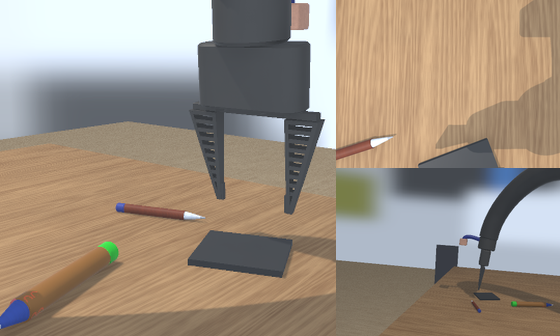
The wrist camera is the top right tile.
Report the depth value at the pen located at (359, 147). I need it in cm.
about 16.9 centimetres
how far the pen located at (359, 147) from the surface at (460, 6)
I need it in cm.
about 17.5 centimetres
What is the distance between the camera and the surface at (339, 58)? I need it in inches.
about 7.2 inches
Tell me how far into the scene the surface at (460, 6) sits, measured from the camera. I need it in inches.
about 7.3 inches
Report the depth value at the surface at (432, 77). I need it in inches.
about 7.2 inches
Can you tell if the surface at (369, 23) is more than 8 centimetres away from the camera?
yes
